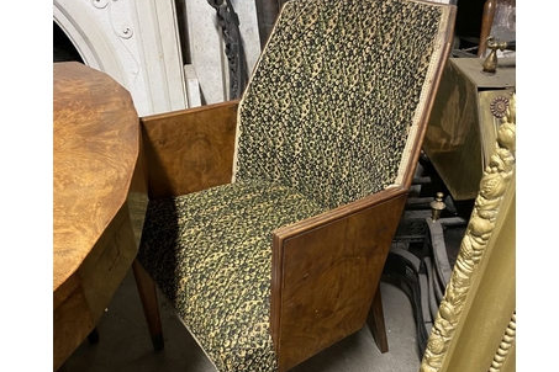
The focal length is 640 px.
Do you know how wide the upholstered chair back is in meters? -> 0.47
Give the 3D distance separating the upholstered seat cushion near 222,267 and the chair armrest near 330,272. Answer in meters. -> 0.23
